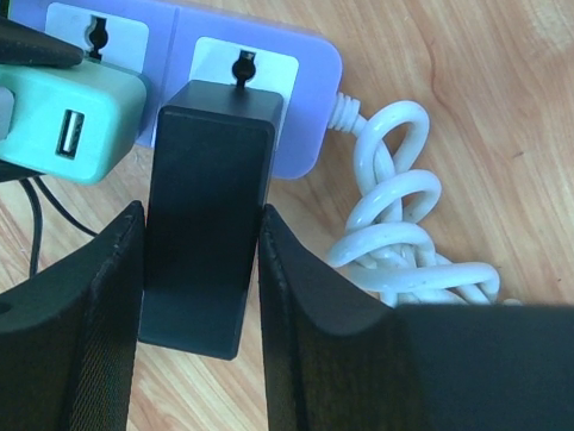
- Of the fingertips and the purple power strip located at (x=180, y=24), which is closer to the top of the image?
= the purple power strip located at (x=180, y=24)
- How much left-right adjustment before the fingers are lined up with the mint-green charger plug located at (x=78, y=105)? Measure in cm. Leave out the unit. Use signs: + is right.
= -3.0
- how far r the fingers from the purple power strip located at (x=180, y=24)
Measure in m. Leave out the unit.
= 0.061
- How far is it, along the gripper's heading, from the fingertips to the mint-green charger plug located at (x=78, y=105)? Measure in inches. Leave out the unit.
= 0.3
